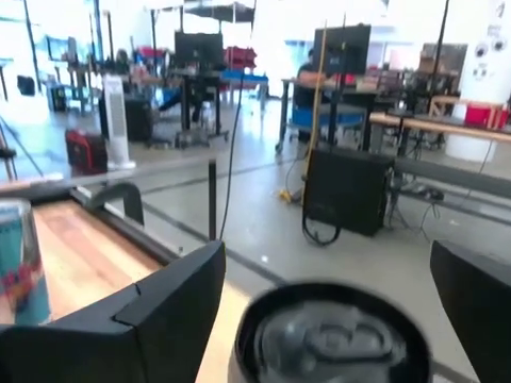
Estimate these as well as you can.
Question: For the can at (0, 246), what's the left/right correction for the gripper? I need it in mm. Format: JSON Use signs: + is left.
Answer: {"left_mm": 268}

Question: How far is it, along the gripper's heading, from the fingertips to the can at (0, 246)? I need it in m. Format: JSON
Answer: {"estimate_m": 0.163}

